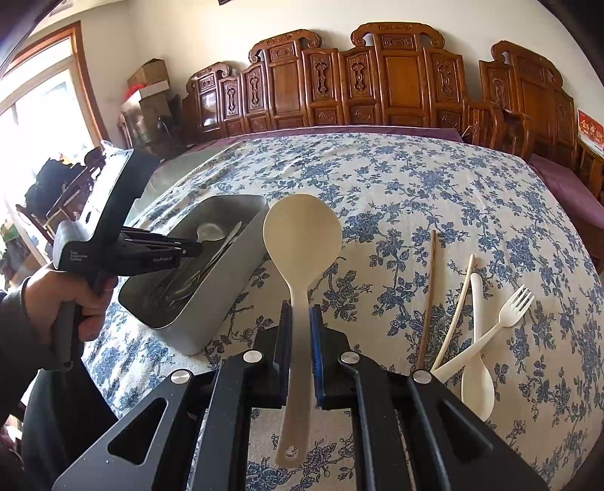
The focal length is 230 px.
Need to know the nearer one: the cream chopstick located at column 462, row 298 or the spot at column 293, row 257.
spot at column 293, row 257
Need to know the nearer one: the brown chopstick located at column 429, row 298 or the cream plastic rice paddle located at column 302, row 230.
cream plastic rice paddle
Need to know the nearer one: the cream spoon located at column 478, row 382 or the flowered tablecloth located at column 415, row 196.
cream spoon
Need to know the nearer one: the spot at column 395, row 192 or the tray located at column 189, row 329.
tray located at column 189, row 329
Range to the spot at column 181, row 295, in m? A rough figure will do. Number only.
0.26
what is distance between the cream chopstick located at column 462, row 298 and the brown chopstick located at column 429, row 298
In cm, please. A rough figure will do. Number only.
4
